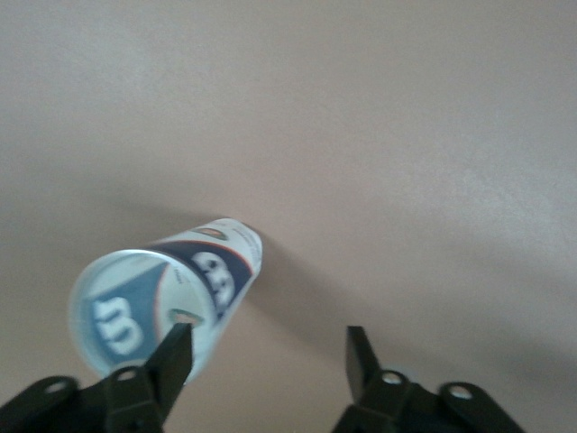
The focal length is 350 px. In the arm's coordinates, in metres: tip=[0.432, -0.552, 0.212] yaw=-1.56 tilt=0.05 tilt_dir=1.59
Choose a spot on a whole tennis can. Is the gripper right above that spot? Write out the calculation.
Whole tennis can: pixel (193, 275)
Where the gripper would land: (292, 259)
Offset right in the picture ≈ -0.046 m
Offset up in the picture ≈ 0.029 m, after correcting for the viewing angle (in raw pixels, the point is below the landing spot)
Picture right, in the arm's axes = (cos(yaw), sin(yaw)) = (cos(-1.56), sin(-1.56)) = (0.011, -1.000)
Picture up, in the arm's axes = (-sin(yaw), cos(yaw)) = (1.000, 0.011)
Move = offset right × picture right + offset up × picture up = -0.046 × (0.011, -1.000) + 0.029 × (1.000, 0.011) = (0.028, 0.046) m
Goal = tip + move = (0.432, -0.552) + (0.028, 0.046) = (0.460, -0.506) m
Length of the move = √(0.028² + 0.046²) = 0.054 m
Lined up (within 0.02 m)? 0.054 ≥ 0.02, so no
